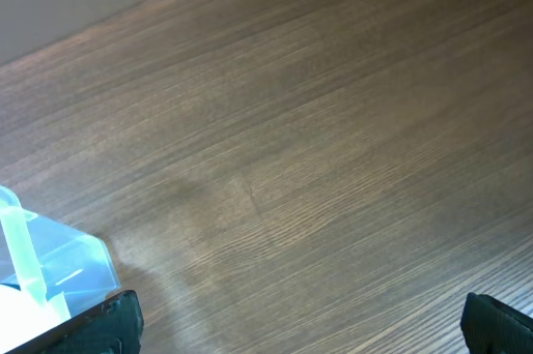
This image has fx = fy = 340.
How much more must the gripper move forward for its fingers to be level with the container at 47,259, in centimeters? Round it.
Still 14 cm.

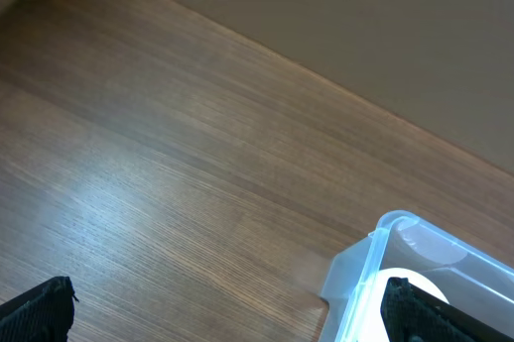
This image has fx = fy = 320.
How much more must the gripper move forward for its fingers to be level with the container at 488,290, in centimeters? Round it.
Still 18 cm.

